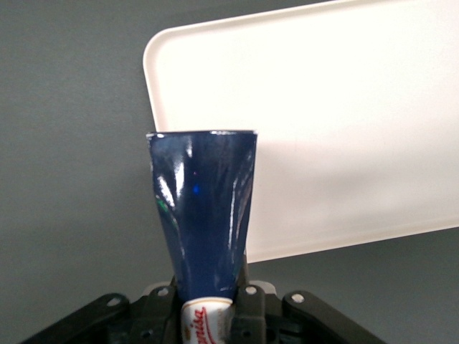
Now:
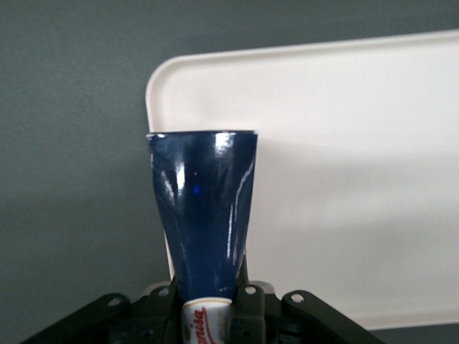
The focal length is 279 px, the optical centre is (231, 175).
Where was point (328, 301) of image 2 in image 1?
[306, 227]
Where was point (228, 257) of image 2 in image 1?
moved
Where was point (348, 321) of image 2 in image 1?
on the gripper
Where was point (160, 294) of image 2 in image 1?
on the gripper
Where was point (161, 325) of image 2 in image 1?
on the gripper
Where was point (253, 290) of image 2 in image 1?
on the gripper
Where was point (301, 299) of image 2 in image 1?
on the gripper
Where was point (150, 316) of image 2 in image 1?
on the gripper
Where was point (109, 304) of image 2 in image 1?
on the gripper
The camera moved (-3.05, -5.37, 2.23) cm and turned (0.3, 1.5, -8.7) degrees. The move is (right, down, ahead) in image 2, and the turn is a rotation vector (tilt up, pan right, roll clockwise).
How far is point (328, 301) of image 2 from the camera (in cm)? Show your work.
Same point in image 1: (306, 227)
Lens distortion: small
With the camera's turn undone = (306, 227) rotated by (-0.3, -1.5, 8.7) degrees = (290, 238)
Shift in y = 238 - 301 = -63 px
Pixels from centre = 238 - 175 = 63 px
Depth = (focal length × move down - pixels from centre × move ahead) / shift = (279 × (-5.37) - 63 × 2.23) / (-63) = (-1498.23 - 140.49) / (-63) = -1638.72 / (-63) = 26.0 cm
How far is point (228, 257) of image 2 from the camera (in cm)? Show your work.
Same point in image 1: it moved, so can't triangulate
Estimated depth ≈ 11.6 cm
